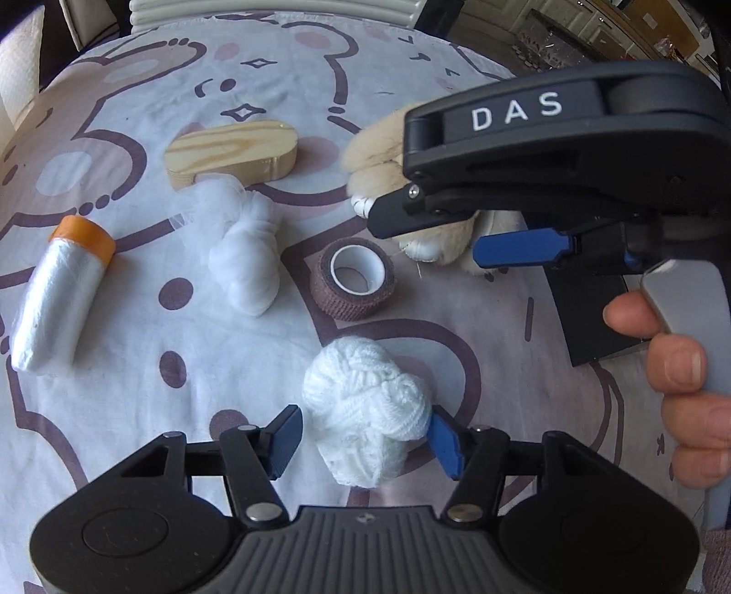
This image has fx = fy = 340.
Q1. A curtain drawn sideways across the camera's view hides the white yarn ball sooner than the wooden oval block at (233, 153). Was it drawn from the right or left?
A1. right

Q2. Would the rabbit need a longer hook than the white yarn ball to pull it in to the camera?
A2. yes

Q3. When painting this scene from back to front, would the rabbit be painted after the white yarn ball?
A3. no

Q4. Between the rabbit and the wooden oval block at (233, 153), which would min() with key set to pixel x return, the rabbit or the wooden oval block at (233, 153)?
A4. the wooden oval block

